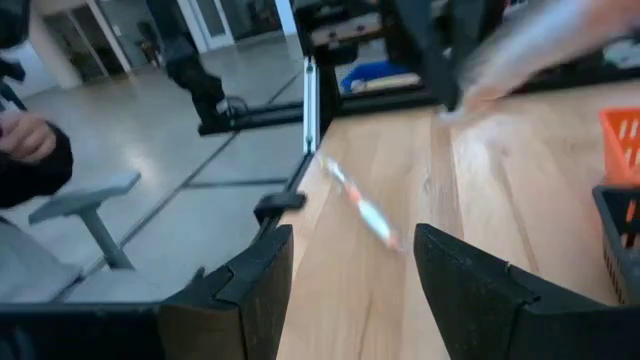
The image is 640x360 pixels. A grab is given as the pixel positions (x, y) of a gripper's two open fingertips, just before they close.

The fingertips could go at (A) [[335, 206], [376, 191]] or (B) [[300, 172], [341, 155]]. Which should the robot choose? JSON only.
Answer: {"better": "A", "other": "misses"}

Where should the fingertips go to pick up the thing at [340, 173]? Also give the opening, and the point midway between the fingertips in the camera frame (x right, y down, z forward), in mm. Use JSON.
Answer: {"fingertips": [[343, 206], [370, 194]], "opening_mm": 33, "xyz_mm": [38, 21, 343]}

